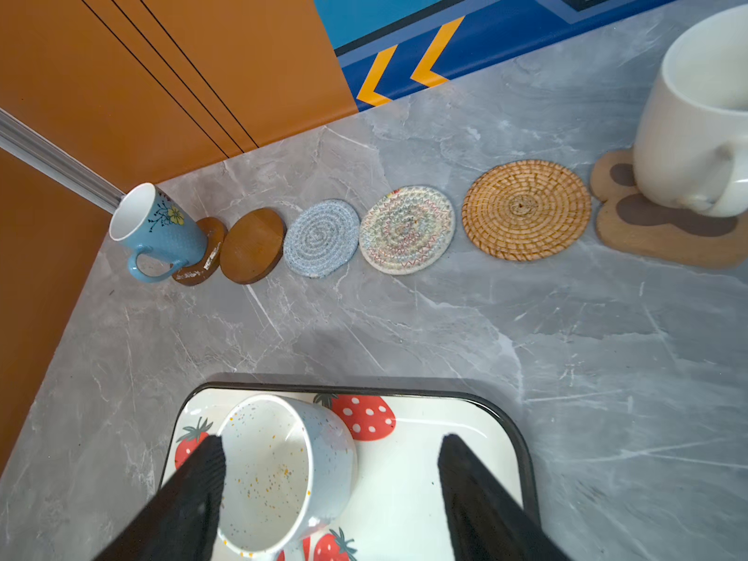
What distance along the pointing axis separates the jaws from the speckled white ceramic mug at (277, 466) in cm? A rough figure will do. Digits only. 12
What distance along the pointing axis separates the jaws from the strawberry-printed white tray at (381, 397) in cm? A rough figure will do. Digits only. 14
How far above or below the gripper's pointing line is the speckled white ceramic mug at (277, 466) in the wrist camera image in cm? A rough figure will do. 19 down
